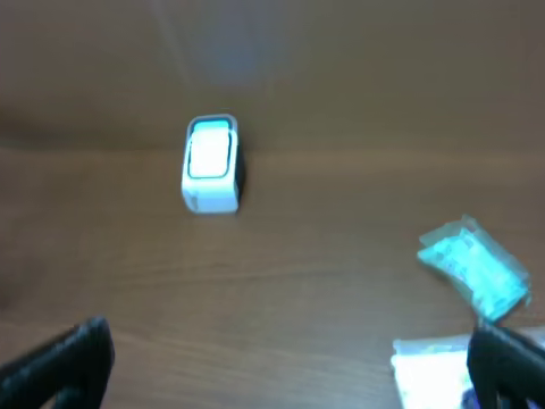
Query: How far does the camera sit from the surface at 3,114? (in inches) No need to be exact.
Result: 32 inches
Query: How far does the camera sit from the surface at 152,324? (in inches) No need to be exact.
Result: 21 inches
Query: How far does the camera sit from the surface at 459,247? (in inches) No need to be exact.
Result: 19 inches
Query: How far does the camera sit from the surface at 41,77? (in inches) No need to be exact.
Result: 28 inches
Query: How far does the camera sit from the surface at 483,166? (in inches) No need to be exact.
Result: 23 inches
